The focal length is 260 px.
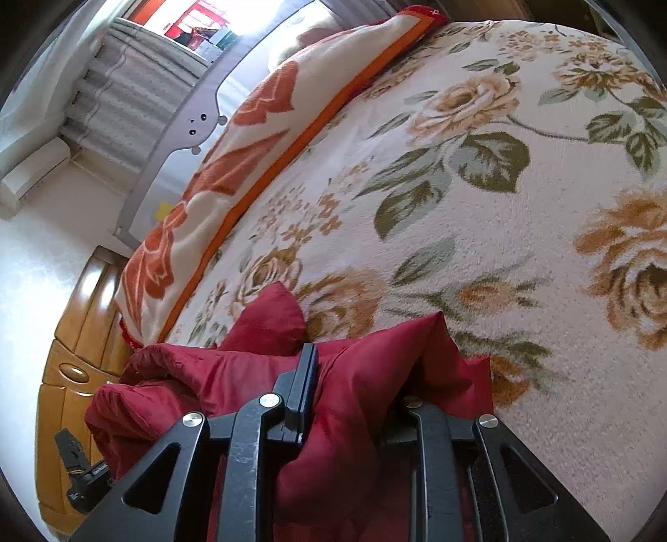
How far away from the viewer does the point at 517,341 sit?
0.390 ft

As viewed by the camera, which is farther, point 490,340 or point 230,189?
point 230,189

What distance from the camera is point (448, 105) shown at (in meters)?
0.24

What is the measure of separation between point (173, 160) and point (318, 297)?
4.179ft

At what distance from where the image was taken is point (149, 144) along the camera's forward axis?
51.81 inches

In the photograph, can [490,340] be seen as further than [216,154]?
No

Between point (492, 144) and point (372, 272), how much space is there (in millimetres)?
171

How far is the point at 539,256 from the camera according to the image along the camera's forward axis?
0.13 metres

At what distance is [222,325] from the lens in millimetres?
387

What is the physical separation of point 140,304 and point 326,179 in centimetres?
79.2

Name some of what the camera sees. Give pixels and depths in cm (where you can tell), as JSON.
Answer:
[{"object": "wooden headboard", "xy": [78, 333]}, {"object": "jacket", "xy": [271, 321], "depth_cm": 22.0}, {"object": "grey guard rail", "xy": [183, 137], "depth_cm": 92.2}, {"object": "bed cover", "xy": [500, 209], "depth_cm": 15.7}]

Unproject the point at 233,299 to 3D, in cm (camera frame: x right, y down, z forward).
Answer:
(-17.1, 2.5, 39.7)

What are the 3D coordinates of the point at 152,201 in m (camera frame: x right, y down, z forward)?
(-1.054, -0.470, 1.124)

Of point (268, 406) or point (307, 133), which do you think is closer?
point (268, 406)

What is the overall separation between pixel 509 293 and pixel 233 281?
41.8 cm

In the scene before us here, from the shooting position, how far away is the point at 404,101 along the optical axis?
1.030 ft

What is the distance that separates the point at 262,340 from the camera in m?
0.21

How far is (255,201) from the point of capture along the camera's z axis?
54.9cm
